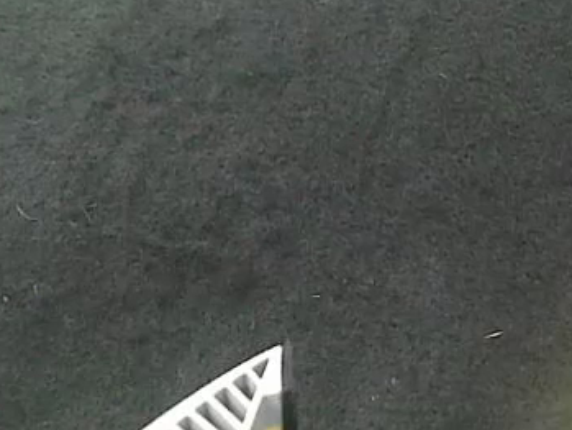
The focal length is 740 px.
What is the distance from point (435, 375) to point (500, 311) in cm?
2.6

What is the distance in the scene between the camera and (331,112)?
23.6 cm

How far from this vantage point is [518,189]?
0.21 metres

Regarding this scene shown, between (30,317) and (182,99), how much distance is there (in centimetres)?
8.5

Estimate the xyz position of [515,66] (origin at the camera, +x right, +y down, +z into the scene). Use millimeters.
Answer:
(75, -49, 241)

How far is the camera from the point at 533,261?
0.20 m

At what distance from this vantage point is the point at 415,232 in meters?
0.21

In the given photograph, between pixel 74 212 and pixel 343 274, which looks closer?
pixel 343 274

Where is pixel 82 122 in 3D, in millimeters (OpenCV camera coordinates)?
(-64, -29, 242)

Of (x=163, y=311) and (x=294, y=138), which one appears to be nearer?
(x=163, y=311)

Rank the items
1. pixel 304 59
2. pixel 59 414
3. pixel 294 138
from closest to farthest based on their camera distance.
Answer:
pixel 59 414, pixel 294 138, pixel 304 59

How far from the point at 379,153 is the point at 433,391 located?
0.08 metres

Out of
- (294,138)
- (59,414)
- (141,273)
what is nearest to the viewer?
(59,414)

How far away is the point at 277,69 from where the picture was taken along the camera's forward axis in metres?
0.25

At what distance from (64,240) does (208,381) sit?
0.06m

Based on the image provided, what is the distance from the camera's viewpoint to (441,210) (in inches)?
8.27

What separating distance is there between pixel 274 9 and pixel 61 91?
7.8 cm

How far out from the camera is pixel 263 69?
0.819 ft

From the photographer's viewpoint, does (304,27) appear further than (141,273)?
Yes

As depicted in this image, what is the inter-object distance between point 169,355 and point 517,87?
0.449 feet

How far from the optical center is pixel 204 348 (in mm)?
192

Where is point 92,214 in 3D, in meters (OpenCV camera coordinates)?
(-0.056, 0.000, 0.220)

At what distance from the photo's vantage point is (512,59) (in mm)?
243
